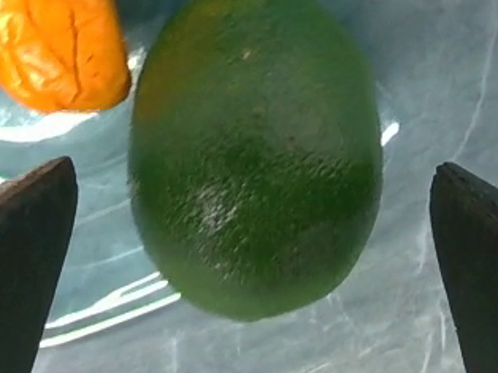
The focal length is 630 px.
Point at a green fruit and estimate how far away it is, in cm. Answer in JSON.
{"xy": [256, 149], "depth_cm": 13.0}
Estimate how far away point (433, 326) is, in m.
0.241
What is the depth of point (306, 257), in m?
0.137
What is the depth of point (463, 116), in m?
0.204
